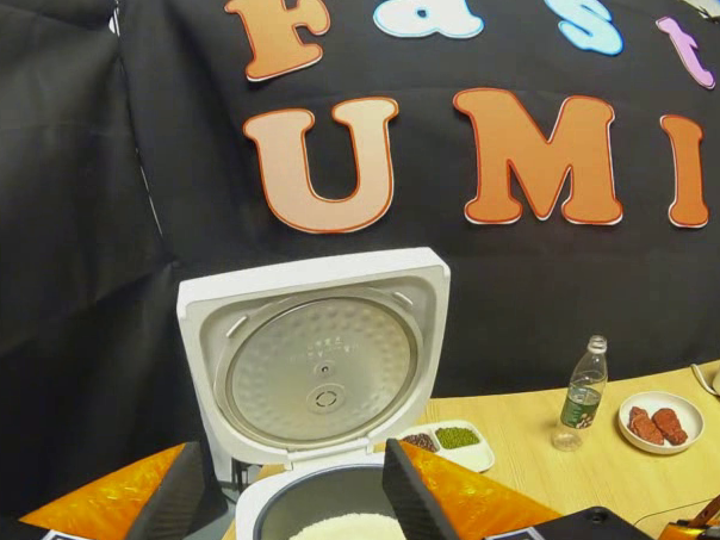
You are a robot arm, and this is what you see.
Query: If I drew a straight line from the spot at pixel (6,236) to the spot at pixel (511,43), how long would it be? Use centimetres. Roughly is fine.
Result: 104
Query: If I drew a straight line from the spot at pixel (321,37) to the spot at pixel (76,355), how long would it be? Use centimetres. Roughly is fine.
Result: 90
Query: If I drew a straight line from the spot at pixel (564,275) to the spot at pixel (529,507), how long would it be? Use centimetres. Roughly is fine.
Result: 75
